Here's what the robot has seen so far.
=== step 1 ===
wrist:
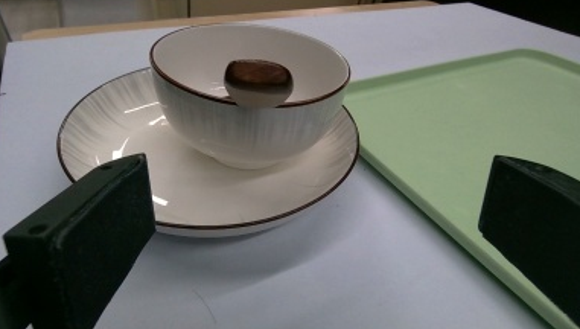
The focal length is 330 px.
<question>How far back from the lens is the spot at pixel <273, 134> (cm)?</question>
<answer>about 16.7 cm</answer>
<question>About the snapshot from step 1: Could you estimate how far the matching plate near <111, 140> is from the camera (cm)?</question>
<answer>about 21.8 cm</answer>
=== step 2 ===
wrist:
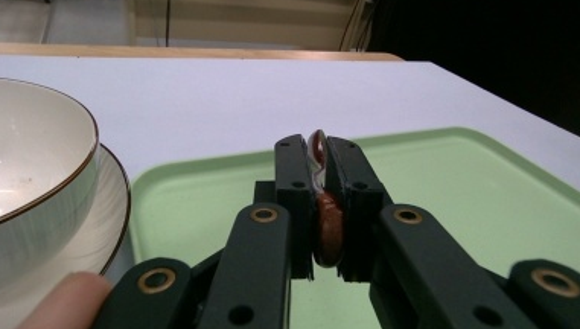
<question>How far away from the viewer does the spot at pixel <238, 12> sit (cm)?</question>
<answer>about 152.7 cm</answer>
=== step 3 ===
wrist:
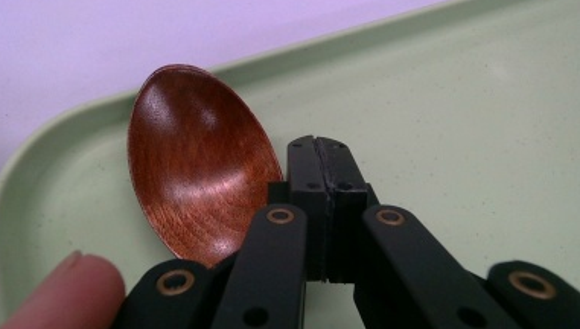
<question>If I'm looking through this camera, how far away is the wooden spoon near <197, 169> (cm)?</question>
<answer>about 10.4 cm</answer>
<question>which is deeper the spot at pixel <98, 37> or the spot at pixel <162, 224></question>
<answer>the spot at pixel <98, 37></answer>
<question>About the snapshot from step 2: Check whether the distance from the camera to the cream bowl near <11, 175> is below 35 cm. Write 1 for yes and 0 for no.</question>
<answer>1</answer>
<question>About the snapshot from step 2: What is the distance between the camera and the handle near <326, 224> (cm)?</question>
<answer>about 8.4 cm</answer>
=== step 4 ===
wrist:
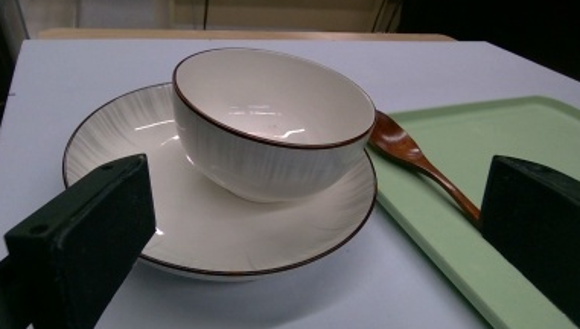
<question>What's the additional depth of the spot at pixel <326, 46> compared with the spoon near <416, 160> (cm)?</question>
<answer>about 23.3 cm</answer>
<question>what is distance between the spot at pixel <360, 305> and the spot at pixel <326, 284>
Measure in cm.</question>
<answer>about 2.0 cm</answer>
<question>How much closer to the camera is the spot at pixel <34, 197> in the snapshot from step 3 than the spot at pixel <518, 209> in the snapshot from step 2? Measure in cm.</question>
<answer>19.5 cm</answer>
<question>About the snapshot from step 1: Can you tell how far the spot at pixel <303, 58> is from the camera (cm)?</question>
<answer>about 23.2 cm</answer>
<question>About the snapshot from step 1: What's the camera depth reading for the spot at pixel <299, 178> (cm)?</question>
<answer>about 21.4 cm</answer>
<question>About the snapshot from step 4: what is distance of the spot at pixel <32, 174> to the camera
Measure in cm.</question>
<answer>about 20.5 cm</answer>
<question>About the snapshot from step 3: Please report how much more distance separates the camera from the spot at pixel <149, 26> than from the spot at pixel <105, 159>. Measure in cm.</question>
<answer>about 2.9 cm</answer>
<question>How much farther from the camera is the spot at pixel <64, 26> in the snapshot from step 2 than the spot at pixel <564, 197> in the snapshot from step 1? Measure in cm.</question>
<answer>208.1 cm</answer>
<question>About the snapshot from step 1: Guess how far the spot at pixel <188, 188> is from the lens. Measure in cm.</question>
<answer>about 20.2 cm</answer>
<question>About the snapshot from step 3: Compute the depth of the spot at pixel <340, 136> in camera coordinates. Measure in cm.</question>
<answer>about 12.4 cm</answer>
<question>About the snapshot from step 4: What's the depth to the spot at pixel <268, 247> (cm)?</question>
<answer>about 18.3 cm</answer>
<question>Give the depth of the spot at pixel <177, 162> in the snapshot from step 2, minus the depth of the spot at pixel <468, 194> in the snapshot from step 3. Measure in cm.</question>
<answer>10.9 cm</answer>
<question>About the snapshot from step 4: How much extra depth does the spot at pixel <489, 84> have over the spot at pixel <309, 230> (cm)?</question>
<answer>about 29.1 cm</answer>
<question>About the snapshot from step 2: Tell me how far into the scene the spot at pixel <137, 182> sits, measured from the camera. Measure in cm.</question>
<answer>about 20.9 cm</answer>
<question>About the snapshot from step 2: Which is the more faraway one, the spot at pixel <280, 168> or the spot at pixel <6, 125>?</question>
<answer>the spot at pixel <6, 125></answer>
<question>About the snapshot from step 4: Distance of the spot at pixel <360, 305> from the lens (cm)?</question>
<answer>about 17.5 cm</answer>
